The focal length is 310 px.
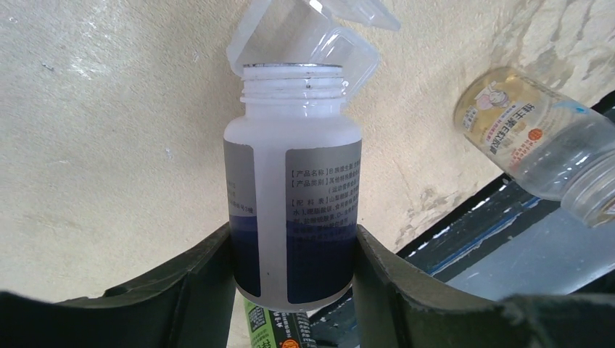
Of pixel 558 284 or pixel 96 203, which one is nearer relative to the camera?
pixel 96 203

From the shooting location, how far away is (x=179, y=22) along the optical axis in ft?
0.410

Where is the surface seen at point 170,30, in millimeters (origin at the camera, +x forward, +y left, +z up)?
(126, 57, 59)

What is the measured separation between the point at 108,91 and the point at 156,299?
0.109m

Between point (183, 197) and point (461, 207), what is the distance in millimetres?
245

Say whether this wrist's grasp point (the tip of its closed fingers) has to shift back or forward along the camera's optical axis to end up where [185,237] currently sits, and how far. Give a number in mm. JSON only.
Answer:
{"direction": "forward", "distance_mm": 59}

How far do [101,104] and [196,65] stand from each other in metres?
0.045

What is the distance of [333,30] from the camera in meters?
0.147

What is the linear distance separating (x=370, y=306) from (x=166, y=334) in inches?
2.33

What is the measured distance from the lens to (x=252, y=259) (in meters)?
0.109

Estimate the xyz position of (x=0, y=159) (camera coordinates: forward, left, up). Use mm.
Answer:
(138, 139, 7)

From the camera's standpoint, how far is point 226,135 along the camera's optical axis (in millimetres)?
104

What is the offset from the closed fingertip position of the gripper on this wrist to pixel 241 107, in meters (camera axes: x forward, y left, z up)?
(0.010, 0.028, 0.059)

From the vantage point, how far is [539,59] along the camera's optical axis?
20.1cm

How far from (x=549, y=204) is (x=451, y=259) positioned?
118 mm

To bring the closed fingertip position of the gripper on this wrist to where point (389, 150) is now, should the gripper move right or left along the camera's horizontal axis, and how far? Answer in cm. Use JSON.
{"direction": "right", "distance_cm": 6.1}

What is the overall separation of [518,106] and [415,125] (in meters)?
0.057

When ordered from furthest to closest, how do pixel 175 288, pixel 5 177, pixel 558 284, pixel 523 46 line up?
pixel 558 284, pixel 523 46, pixel 5 177, pixel 175 288

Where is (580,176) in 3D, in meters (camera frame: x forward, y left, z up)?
(0.147, -0.128, 0.000)

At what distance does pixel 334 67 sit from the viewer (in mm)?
99

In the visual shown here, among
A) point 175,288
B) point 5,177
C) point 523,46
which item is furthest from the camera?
point 523,46

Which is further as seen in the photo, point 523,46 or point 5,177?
point 523,46

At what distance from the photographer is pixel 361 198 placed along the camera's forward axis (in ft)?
0.784

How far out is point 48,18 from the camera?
111 millimetres

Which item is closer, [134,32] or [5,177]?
[134,32]

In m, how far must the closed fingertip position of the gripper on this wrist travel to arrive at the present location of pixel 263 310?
0.132

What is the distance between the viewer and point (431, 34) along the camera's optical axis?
16.5cm
